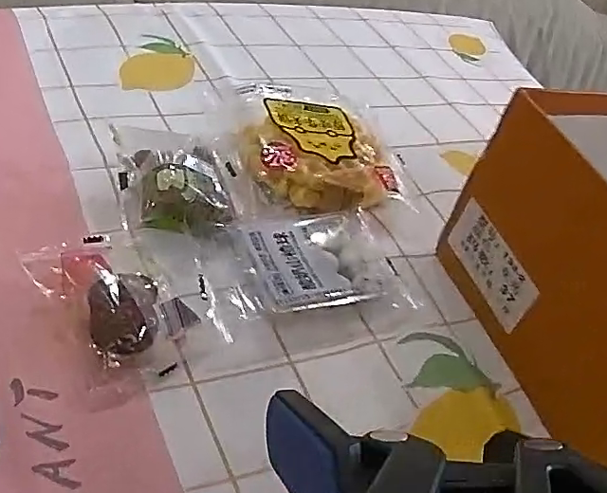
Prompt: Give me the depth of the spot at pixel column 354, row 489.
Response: approximately 4.1in

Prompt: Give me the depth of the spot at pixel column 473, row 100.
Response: approximately 23.1in

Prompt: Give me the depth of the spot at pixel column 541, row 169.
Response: approximately 13.3in

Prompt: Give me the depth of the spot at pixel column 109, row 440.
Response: approximately 10.7in

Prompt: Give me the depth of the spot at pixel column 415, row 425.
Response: approximately 12.8in

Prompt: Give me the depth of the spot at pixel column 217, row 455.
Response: approximately 11.1in

